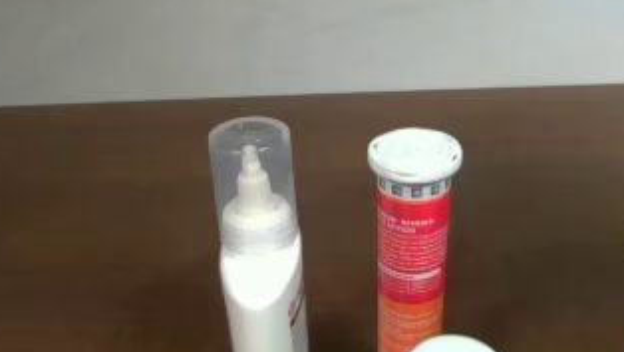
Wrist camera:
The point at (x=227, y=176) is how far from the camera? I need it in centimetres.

24.1 cm

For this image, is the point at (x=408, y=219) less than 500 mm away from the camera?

yes

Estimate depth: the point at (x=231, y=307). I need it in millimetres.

244 mm

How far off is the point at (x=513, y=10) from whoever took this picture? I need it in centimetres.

58.1 cm

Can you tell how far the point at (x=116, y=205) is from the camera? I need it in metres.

0.477 m

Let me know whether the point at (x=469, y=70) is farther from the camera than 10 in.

yes

